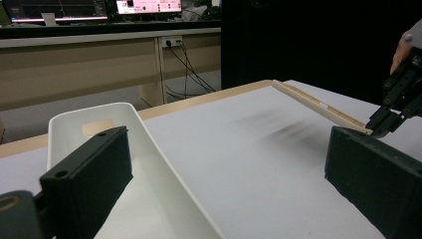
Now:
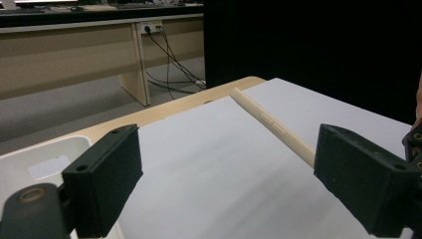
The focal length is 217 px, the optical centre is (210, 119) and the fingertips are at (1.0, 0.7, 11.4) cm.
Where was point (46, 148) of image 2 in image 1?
[95, 111]
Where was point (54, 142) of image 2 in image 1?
[101, 107]
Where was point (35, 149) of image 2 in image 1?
[86, 111]
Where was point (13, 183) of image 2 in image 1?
[71, 139]
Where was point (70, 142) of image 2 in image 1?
[116, 107]
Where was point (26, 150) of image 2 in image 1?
[78, 111]
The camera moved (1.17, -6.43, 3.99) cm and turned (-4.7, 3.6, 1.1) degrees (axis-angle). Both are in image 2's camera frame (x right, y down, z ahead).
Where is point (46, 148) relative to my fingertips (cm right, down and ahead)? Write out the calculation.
Same point in image 1: (95, 111)
Lens distortion: small
With the camera's turn undone = (95, 111) rotated by (4.7, -3.6, -1.1) degrees = (76, 95)
Disparity in y = 95 - 148 = -53 px
Pixels from centre = 95 - 119 = -24 px
Depth = (focal length * move down - pixels from centre * move ahead) / disparity = (217 * (-6.43) - (-24) * 3.99) / (-53) = (-1395.31 - (-95.76)) / (-53) = -1299.55 / (-53) = 24.5 cm
Right of the camera ~ -18.8 cm
Down from the camera ~ 3.4 cm
From the fingertips = (right, down, depth) - fingertips = (-18.8, 3.4, 24.5) - (1.0, 0.7, 11.4) = (-19.8, 2.7, 13.1) cm
Between the fingers? no
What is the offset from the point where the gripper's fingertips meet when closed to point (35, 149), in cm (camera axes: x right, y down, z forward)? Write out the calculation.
Same point in image 1: (86, 111)
Lens distortion: small
With the camera's turn undone = (86, 111) rotated by (4.7, -3.6, -1.1) degrees = (66, 95)
Disparity in y = 95 - 149 = -54 px
Pixels from centre = 95 - 119 = -24 px
Depth = (focal length * move down - pixels from centre * move ahead) / disparity = (217 * (-6.43) - (-24) * 3.99) / (-54) = (-1395.31 - (-95.76)) / (-54) = -1299.55 / (-54) = 24.1 cm
Right of the camera ~ -19.7 cm
Down from the camera ~ 3.4 cm
From the fingertips = (right, down, depth) - fingertips = (-19.7, 3.4, 24.1) - (1.0, 0.7, 11.4) = (-20.7, 2.7, 12.7) cm
Between the fingers? no
